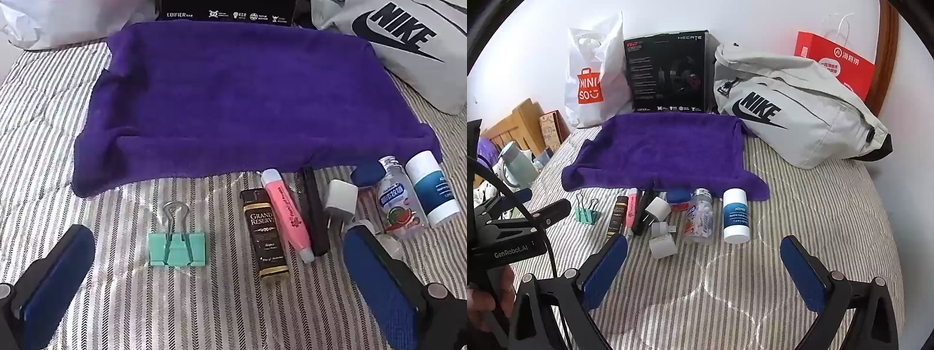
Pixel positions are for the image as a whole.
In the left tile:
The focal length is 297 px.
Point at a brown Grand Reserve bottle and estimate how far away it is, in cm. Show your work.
Position in the image: (269, 234)
Edges: (249, 235), (278, 229)
Size in the image = sqrt((278 - 249)**2 + (235 - 229)**2) = 30 px
True size ~ 2.3 cm
Depth = focal length * true size / size in the image = 297 * 2.3 / 30 = 22.8 cm
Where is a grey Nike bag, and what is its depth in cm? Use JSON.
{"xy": [418, 24], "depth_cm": 31.8}
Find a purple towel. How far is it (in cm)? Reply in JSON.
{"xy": [248, 97], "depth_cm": 32.6}
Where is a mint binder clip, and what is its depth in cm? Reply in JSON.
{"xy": [176, 242], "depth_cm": 20.5}
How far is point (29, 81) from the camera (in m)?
0.33
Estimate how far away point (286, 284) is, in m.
0.20
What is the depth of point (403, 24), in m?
0.33
